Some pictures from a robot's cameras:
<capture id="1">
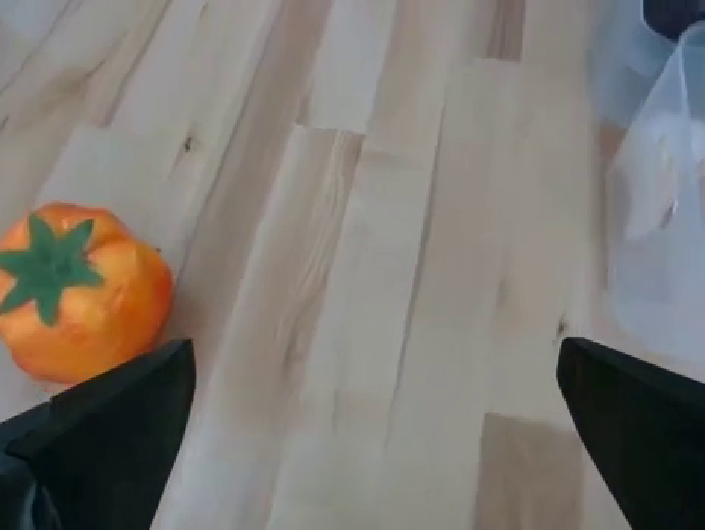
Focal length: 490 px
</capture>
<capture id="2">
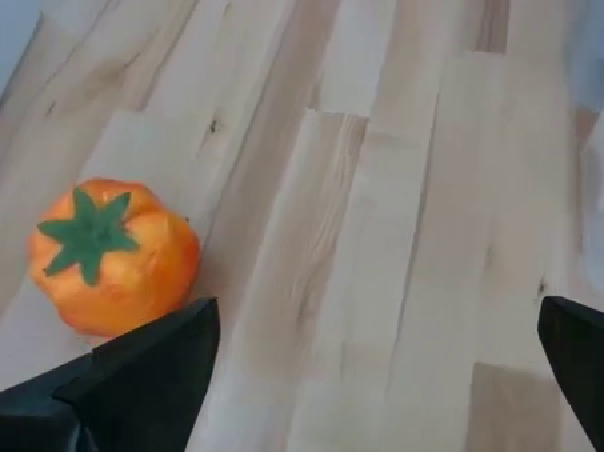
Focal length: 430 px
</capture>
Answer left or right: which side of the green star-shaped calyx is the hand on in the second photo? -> right
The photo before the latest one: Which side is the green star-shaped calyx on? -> left
